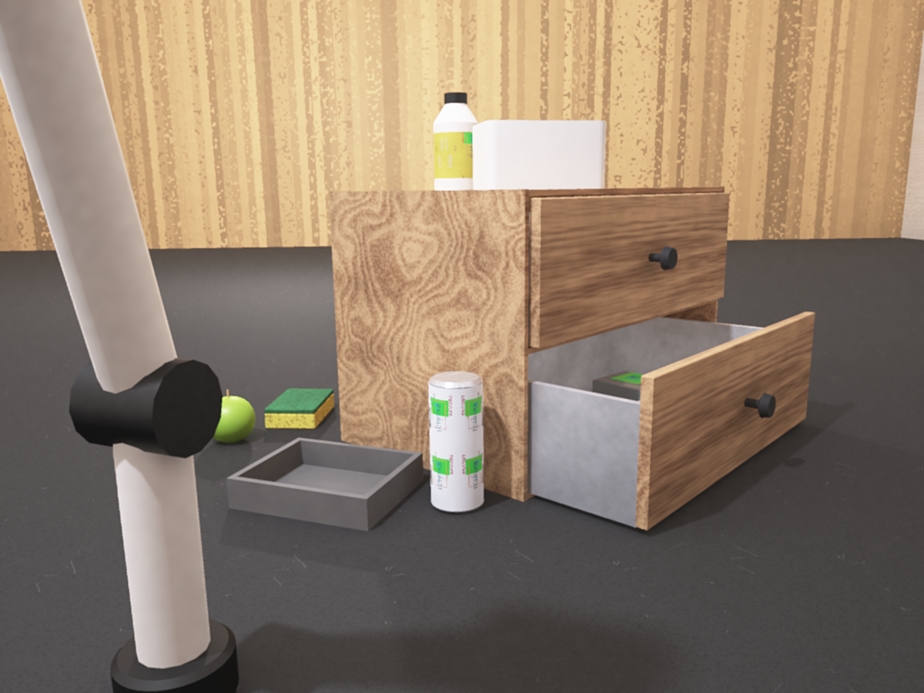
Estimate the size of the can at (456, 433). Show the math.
Actual size: about 13.9 cm
Opposite edges: (455, 371), (458, 513)
Size in pixels = sqrt((458 - 455)^2 + (513 - 371)^2) = 142 px
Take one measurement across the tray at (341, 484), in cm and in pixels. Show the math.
Actual size: about 17.6 cm
Opposite edges: (237, 472), (408, 493)
Size in pixels = sqrt((408 - 237)^2 + (493 - 472)^2) = 172 px
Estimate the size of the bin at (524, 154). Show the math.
Actual size: about 15.1 cm
Opposite edges: (473, 154), (604, 154)
Size in pixels = 604 - 473 = 131 px
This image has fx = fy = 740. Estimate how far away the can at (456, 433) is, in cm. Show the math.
Depth = focal length * actual size / size in pixels = 740 * 13.9 / 142 = 72.4 cm
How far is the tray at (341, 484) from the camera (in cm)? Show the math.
Depth = focal length * actual size / size in pixels = 740 * 17.6 / 172 = 75.7 cm
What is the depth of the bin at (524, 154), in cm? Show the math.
Depth = focal length * actual size / size in pixels = 740 * 15.1 / 131 = 85.3 cm
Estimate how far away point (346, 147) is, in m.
4.205
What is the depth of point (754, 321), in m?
1.736
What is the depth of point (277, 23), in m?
4.058
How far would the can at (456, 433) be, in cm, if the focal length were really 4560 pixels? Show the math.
Depth = focal length * actual size / size in pixels = 4560 * 13.9 / 142 = 446.4 cm
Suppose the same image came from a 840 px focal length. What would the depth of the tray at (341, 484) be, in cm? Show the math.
Depth = focal length * actual size / size in pixels = 840 * 17.6 / 172 = 86.0 cm
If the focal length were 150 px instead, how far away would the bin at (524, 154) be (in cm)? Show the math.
Depth = focal length * actual size / size in pixels = 150 * 15.1 / 131 = 17.3 cm
